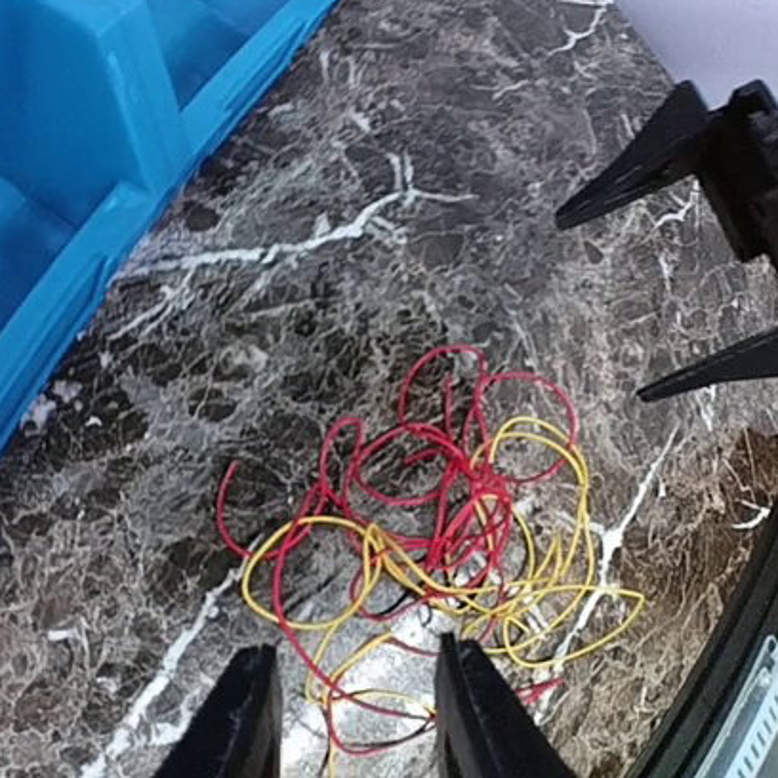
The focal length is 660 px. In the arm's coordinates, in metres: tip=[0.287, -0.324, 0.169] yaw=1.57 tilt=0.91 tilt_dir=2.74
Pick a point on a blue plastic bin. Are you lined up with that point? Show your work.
Blue plastic bin: pixel (75, 21)
Spot straight below the gripper: (168, 618)
Gap right in the picture ~ -0.065 m
Gap up in the picture ~ 0.154 m
Picture right, in the arm's axes = (cos(yaw), sin(yaw)) = (cos(1.57), sin(1.57)) = (0.001, 1.000)
Picture up, in the arm's axes = (-sin(yaw), cos(yaw)) = (-1.000, 0.001)
Move = gap right * picture right + gap up * picture up = -0.065 * (0.001, 1.000) + 0.154 * (-1.000, 0.001) = (-0.154, -0.065) m
Target = tip + move = (0.287, -0.324) + (-0.154, -0.065) = (0.133, -0.389) m
Distance to move = sqrt((-0.154)**2 + (-0.065)**2) = 0.167 m
Lined up (within 0.02 m)? 0.167 >= 0.02, so no
